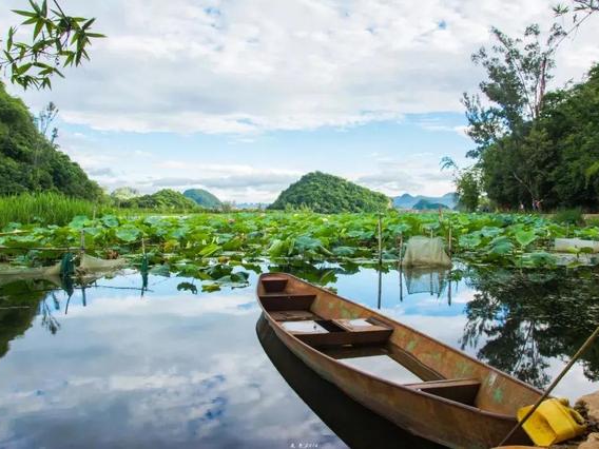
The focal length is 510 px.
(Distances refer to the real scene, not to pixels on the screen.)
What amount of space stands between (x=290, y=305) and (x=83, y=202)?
29.0 ft

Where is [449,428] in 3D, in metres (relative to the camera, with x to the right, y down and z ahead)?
(0.64, 0.87, 2.17)

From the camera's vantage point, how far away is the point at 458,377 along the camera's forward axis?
2.78m

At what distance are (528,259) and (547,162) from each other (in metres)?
14.5

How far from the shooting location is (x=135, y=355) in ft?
12.2

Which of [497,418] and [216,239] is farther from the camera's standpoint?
[216,239]

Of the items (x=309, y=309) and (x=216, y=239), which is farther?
(x=216, y=239)

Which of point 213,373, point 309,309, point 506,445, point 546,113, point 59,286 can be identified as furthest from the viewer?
point 546,113

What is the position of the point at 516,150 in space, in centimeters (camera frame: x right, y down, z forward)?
(933, -320, 2181)

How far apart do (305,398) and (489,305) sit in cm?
305

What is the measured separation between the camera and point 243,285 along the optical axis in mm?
6229

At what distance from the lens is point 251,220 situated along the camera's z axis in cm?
1395

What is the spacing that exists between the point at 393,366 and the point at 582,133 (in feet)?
57.5

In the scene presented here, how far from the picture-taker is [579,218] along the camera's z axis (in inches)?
587

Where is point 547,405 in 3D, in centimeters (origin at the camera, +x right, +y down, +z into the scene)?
(96, 70, 196)

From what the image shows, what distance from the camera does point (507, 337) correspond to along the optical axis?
413 cm

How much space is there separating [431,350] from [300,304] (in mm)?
1954

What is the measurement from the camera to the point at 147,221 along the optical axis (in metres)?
10.9

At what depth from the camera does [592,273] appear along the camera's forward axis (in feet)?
23.1

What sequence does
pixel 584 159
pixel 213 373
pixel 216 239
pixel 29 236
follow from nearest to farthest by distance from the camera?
pixel 213 373, pixel 29 236, pixel 216 239, pixel 584 159

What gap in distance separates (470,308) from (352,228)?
18.4 ft

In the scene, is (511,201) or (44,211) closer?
(44,211)

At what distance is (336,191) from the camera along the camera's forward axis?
136ft
